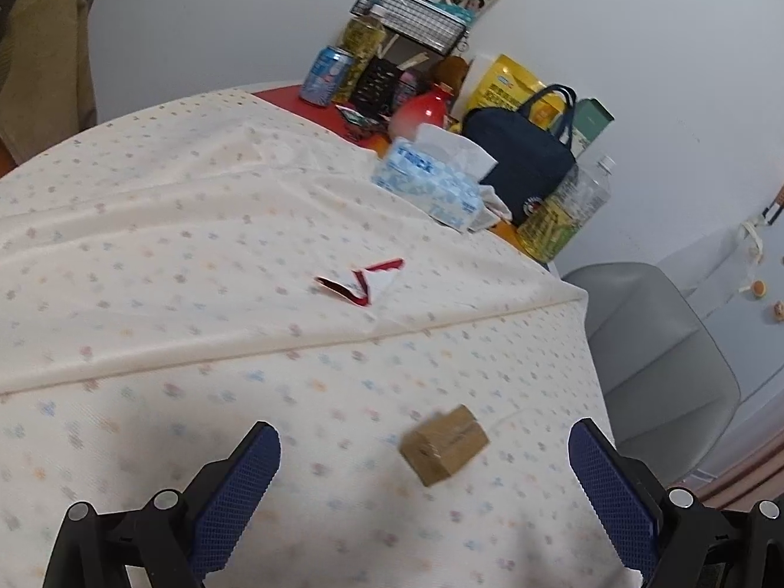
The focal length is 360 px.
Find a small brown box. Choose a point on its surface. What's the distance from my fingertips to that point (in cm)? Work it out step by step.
Where the fingertips would meet: pixel (421, 417), depth ≈ 13.1 cm
Small brown box: pixel (445, 444), depth ≈ 19.9 cm
Ahead = object depth - fingertip depth = 19.9 - 13.1 = 6.8 cm
Right of the fingertips ≈ 1.3 cm
Down from the fingertips ≈ 3.5 cm
Straight-line distance = √(ahead² + right² + down²) = √(6.8² + 1.3² + 3.5²) = 7.8 cm
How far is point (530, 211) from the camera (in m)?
0.648
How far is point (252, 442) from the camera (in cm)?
9.3
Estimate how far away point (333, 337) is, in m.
0.233
